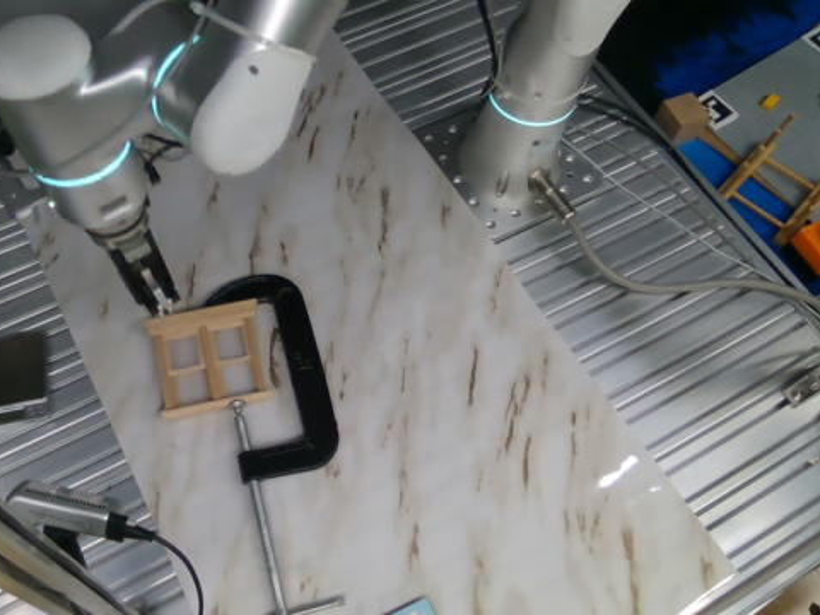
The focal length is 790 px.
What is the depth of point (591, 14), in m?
0.900
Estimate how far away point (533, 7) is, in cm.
93.8
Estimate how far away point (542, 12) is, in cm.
92.8
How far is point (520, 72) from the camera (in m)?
1.013
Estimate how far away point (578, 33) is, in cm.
92.6
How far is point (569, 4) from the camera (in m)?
0.879
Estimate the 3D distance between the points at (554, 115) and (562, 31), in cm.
15.6
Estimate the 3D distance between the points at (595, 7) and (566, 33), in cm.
4.4
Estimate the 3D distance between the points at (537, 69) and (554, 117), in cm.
9.5
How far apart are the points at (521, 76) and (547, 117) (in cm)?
7.9
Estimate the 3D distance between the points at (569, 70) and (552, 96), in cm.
4.5
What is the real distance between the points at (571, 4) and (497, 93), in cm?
20.3
